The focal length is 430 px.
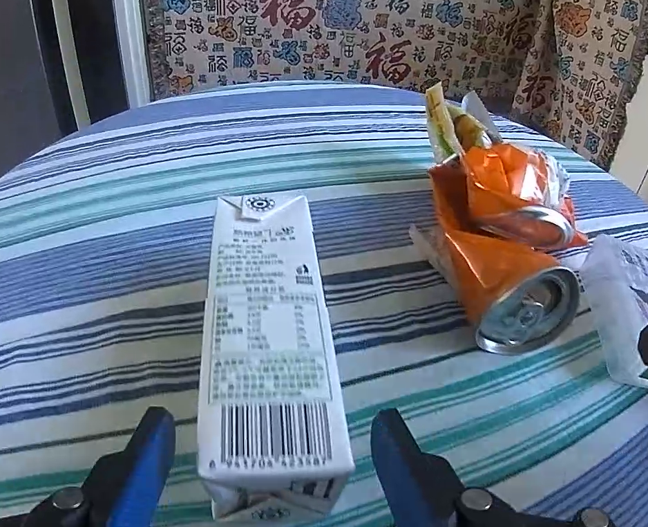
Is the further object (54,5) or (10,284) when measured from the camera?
(54,5)

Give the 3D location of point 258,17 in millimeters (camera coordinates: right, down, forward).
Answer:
(-116, -494, 750)

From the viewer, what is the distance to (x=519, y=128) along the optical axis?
0.41m

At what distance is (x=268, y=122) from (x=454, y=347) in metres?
0.24

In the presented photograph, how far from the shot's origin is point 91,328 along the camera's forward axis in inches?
6.55

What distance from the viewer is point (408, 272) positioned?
0.715 ft

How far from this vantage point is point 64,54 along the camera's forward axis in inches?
24.70

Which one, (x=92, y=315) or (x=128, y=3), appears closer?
(x=92, y=315)

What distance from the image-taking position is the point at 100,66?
2.192ft

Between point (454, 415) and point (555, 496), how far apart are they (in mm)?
57

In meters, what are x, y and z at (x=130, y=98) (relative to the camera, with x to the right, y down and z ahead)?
(-0.367, -0.334, 0.739)

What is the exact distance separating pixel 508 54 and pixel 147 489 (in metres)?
1.15

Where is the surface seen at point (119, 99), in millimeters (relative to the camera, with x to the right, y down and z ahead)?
(-388, -330, 728)

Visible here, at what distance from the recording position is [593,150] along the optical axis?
84.1 cm

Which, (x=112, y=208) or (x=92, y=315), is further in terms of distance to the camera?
(x=112, y=208)

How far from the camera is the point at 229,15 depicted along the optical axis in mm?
731

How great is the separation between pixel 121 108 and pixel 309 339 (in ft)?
2.65

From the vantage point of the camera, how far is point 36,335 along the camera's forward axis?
0.16 metres

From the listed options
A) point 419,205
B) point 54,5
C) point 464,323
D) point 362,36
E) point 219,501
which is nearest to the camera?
point 219,501

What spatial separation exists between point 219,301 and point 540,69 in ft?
3.55

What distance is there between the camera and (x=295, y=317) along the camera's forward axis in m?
0.12

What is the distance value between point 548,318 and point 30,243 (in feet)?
0.89

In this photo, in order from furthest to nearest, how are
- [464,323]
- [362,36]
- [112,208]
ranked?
[362,36] → [112,208] → [464,323]
